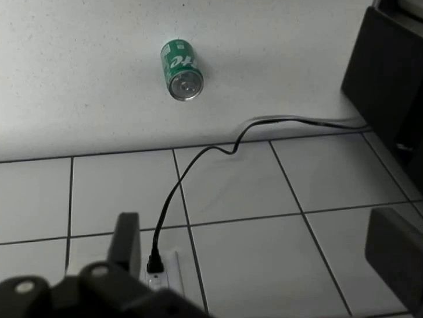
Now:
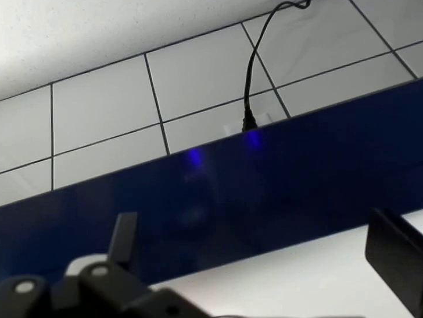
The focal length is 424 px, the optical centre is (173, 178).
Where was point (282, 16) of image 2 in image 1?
[212, 154]
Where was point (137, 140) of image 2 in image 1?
[38, 251]
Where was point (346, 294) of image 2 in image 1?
out of view
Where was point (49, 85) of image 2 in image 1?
out of view
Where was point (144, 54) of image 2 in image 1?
[71, 158]
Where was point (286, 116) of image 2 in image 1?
[193, 258]
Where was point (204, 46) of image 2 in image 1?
[132, 164]
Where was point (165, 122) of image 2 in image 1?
[72, 237]
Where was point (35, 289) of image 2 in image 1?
on the gripper
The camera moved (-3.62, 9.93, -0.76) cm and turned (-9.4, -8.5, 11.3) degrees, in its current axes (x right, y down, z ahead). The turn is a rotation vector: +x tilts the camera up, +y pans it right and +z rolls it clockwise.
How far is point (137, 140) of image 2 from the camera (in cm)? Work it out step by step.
Same point in image 1: (38, 251)
Lens distortion: small
Corrected for the turn = (38, 251) rotated by (9.4, 8.5, -11.3) degrees = (115, 197)
Shift in y = 197 − 140 = 57 px
Pixels from centre = 197 − 178 = 19 px
Depth = (focal length × move down − pixels from centre × move ahead) ÷ shift = (424 × 9.93 − 19 × (-0.76)) ÷ 57 = (4210.32 − (-14.44)) ÷ 57 = 4224.76 ÷ 57 = 74.1 cm
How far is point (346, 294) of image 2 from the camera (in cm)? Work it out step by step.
Same point in image 1: out of view, so can't triangulate
Depth by eye ≈ 34.9 cm
